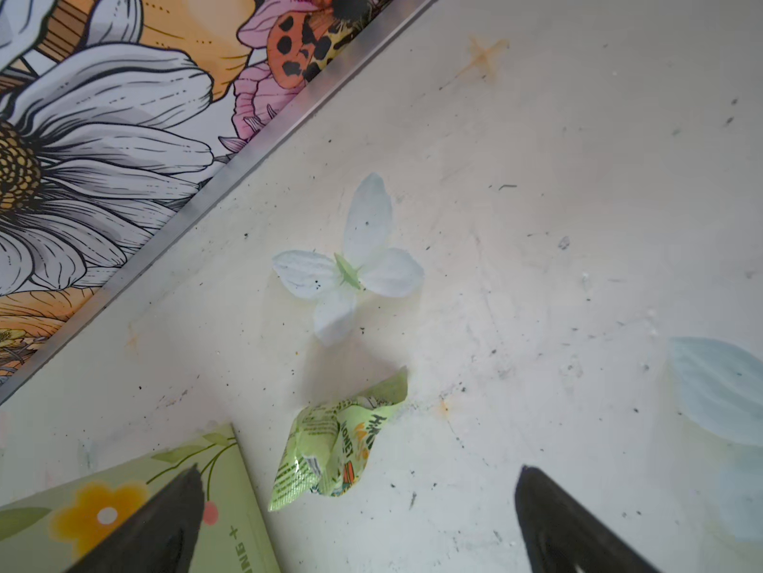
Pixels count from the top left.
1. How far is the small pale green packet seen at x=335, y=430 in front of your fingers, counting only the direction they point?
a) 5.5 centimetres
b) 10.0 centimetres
a
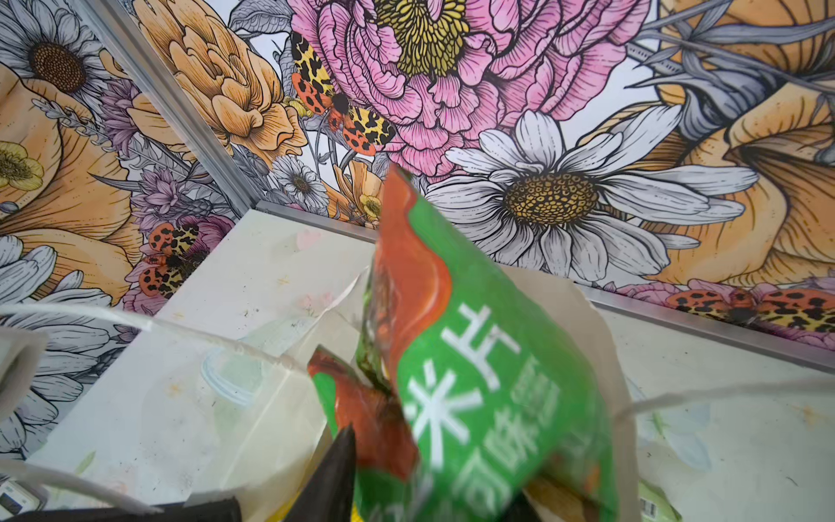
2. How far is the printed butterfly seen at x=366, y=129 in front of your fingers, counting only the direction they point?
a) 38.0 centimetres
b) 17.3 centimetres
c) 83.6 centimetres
a
